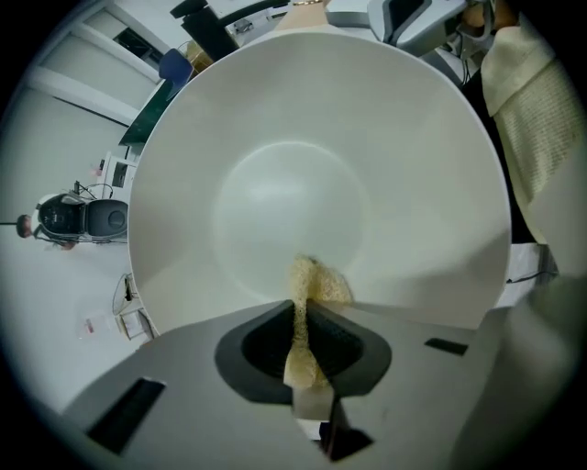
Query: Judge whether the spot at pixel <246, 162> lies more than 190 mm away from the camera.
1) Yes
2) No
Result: 2) No
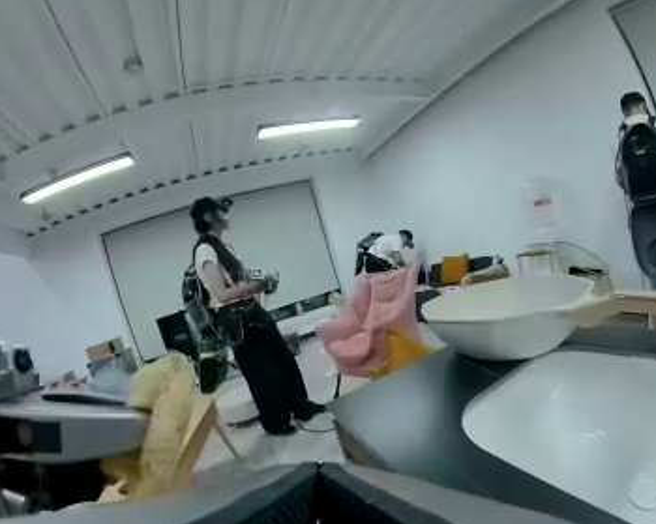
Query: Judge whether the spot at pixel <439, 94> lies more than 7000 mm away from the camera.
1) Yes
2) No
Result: 2) No
